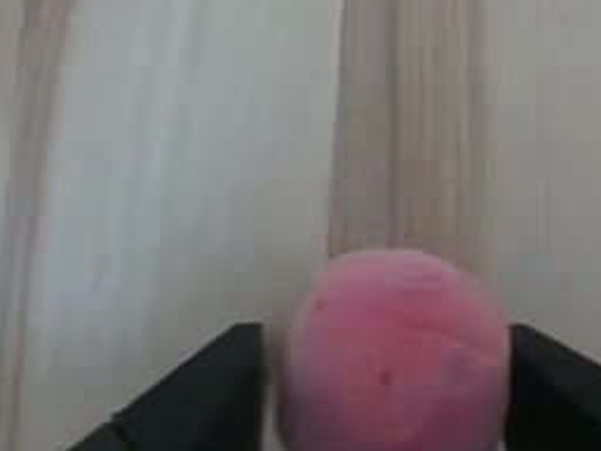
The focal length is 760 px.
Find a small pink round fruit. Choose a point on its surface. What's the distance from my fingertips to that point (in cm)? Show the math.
Where the fingertips would meet: pixel (386, 364), depth ~ 11.0 cm
Small pink round fruit: pixel (395, 374), depth ~ 8.9 cm
Forward = object depth - fingertip depth = 8.9 - 11.0 = -2.1 cm
Right of the fingertips ~ -0.1 cm
Down from the fingertips ~ -0.2 cm
Distance = sqrt(forward**2 + right**2 + down**2) = sqrt((-2.1)**2 + (-0.1)**2 + (-0.2)**2) = 2.1 cm
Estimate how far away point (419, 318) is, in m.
0.091
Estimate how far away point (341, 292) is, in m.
0.094
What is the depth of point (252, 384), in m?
0.090
